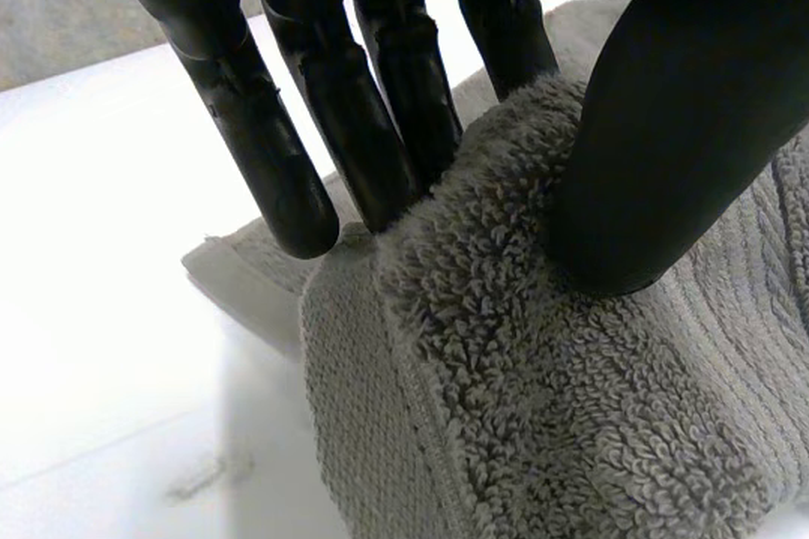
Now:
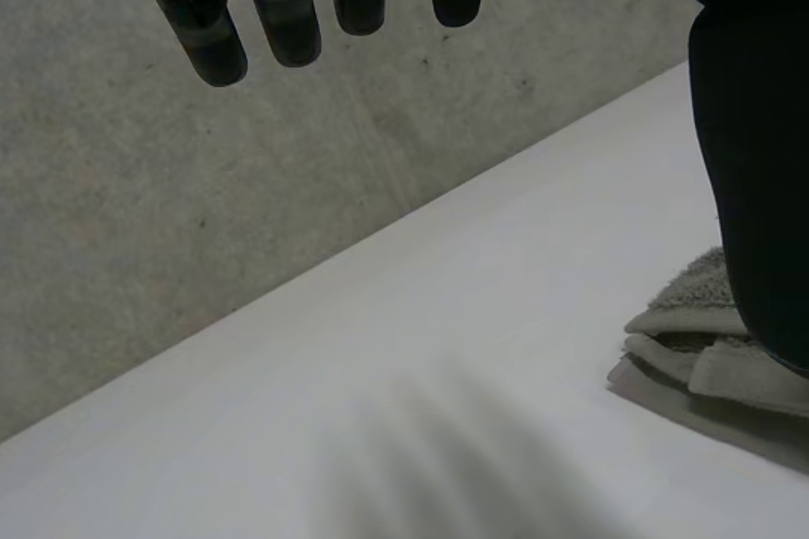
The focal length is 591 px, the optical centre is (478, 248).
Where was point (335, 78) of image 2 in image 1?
out of view
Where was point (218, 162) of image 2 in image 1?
out of view
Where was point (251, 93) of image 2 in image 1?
out of view
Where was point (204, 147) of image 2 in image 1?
out of view
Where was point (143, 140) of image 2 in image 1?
out of view
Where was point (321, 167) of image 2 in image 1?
out of view
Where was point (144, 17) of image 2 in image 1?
out of view
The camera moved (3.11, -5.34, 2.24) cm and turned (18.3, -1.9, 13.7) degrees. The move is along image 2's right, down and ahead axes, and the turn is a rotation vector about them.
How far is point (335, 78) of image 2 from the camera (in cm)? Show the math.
In image 1: out of view, so can't triangulate
Depth ≈ 66.3 cm
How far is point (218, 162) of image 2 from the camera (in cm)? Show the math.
In image 1: out of view, so can't triangulate
Depth ≈ 62.4 cm
